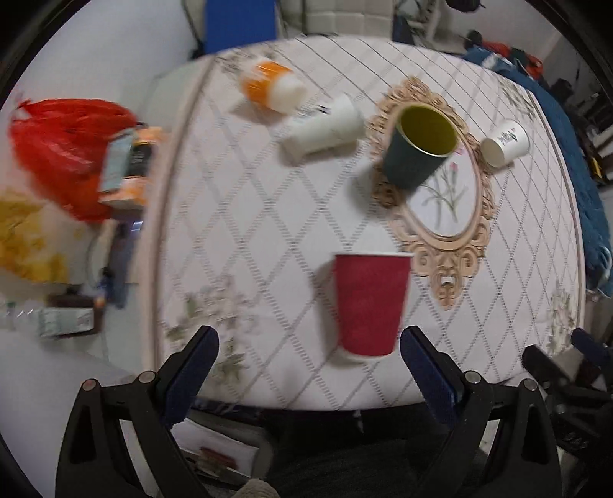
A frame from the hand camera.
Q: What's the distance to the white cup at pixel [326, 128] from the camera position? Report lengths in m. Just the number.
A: 0.255
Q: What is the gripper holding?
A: Nothing
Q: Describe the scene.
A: Several cups stand or lie on a table with a white diamond-patterned cover and an ornate oval design. Black gripper fingers reach in from the bottom edge. Plastic bags and assorted clutter sit off to the left, with blue fabric on the right.
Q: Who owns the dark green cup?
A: Can't tell from the photo
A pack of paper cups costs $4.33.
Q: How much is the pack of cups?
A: $4.33
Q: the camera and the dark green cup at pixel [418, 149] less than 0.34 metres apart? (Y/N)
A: Y
